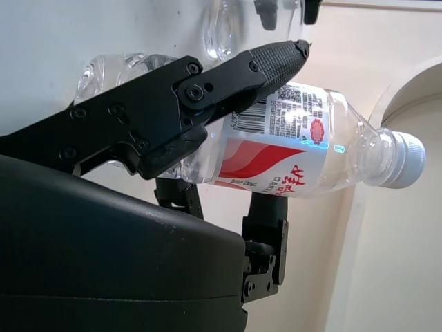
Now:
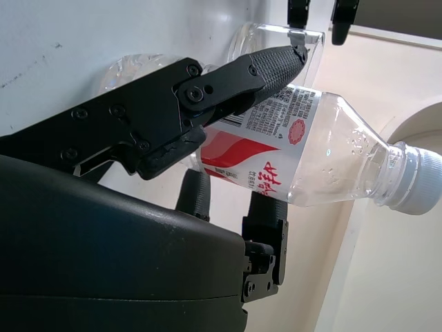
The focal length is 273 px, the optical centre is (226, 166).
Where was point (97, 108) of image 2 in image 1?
on the gripper
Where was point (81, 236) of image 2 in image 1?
on the gripper
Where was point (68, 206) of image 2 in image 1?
on the gripper
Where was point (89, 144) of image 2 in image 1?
on the gripper
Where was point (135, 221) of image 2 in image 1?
on the gripper
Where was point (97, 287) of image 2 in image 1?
on the gripper
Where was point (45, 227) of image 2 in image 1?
on the gripper
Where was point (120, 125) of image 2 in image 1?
on the gripper
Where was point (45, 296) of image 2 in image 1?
on the gripper
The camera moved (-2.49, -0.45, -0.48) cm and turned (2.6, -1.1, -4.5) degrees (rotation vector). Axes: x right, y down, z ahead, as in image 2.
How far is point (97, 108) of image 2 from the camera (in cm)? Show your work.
In image 1: it moves with the camera, so can't triangulate
Depth by eye ≈ 7.1 cm
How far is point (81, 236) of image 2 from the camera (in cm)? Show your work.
In image 1: it moves with the camera, so can't triangulate
Depth by eye ≈ 5.1 cm
